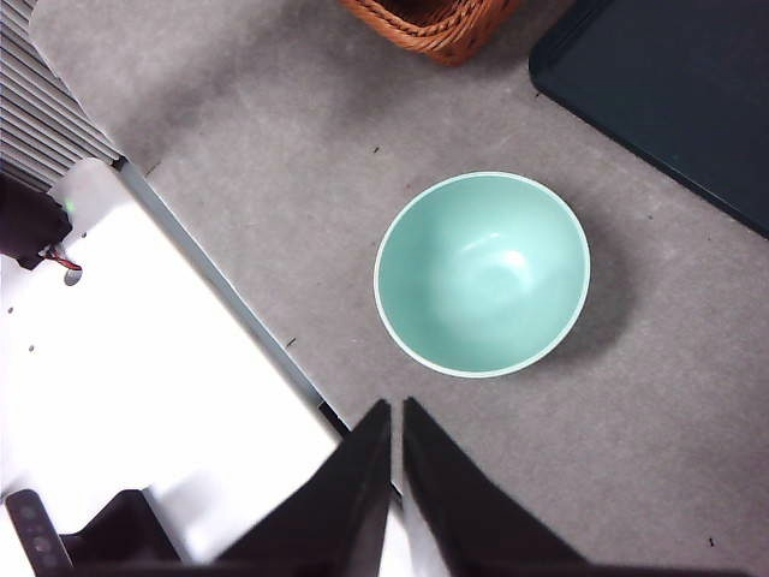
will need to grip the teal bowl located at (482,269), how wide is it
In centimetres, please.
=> approx. 12.5 centimetres
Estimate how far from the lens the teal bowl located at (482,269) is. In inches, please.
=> approx. 14.0 inches
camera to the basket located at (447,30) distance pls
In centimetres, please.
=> approx. 34.9 centimetres
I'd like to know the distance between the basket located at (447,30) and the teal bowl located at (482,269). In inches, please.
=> approx. 6.1 inches
